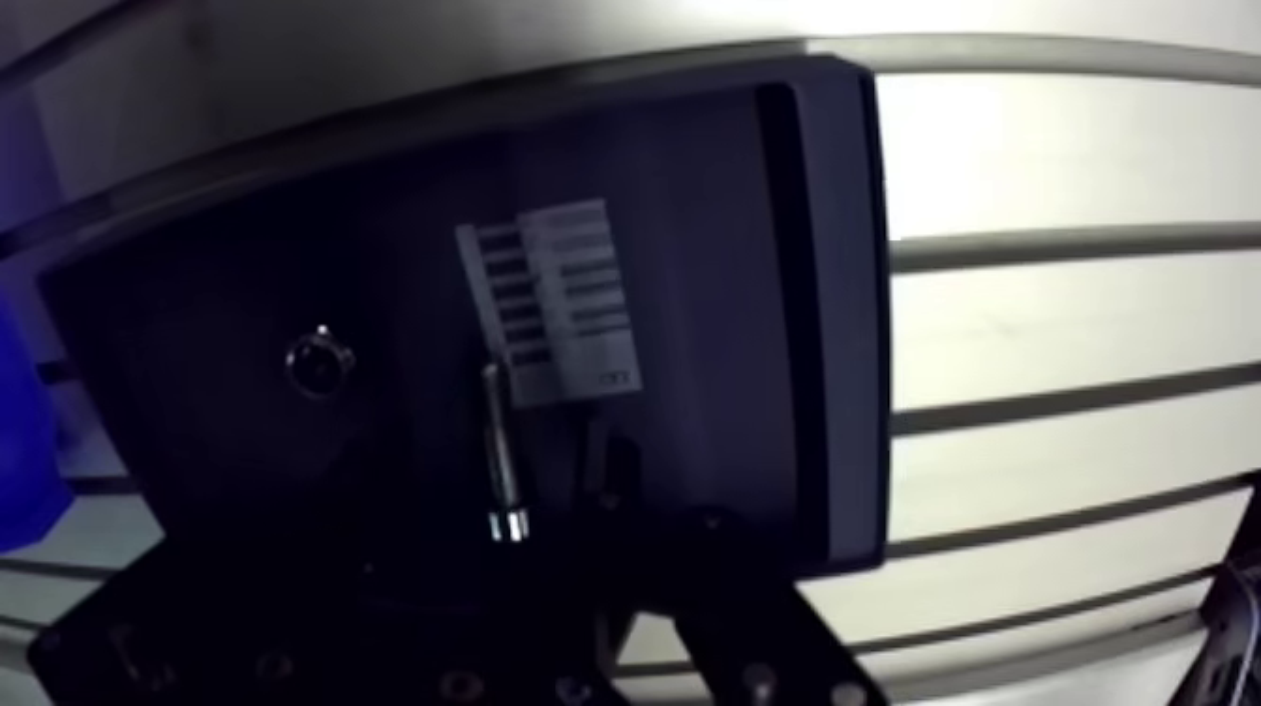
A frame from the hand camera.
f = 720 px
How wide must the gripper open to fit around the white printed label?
roughly 3.5cm
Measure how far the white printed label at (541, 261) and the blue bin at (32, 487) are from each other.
roughly 20.3cm
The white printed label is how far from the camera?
roughly 16.4cm
